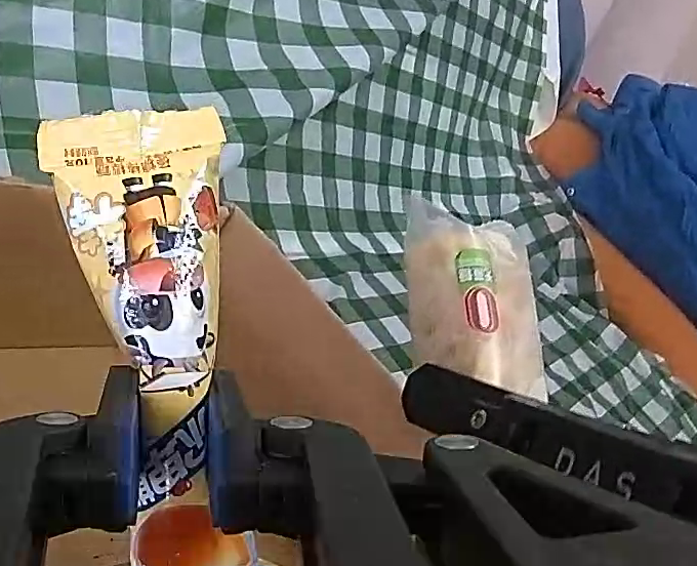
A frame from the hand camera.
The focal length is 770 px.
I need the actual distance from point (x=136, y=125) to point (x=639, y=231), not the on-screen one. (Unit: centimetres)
112.0 cm

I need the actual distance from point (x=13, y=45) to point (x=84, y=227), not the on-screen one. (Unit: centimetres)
41.6 cm

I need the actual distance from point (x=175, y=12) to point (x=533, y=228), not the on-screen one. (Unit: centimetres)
72.3 cm

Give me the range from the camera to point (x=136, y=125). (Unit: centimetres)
14.3 cm

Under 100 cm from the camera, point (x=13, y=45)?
yes

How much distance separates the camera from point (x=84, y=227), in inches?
5.4 in

